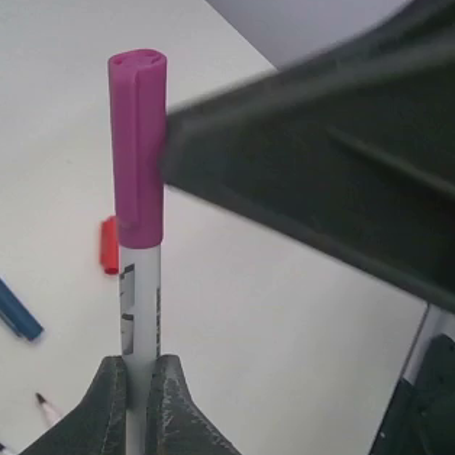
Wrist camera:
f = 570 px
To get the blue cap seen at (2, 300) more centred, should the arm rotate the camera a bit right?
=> no
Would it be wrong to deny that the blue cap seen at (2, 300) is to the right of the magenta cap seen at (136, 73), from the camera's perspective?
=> no
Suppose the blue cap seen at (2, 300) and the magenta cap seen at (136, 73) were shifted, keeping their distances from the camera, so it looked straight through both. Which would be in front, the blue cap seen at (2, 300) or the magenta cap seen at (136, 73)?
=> the magenta cap
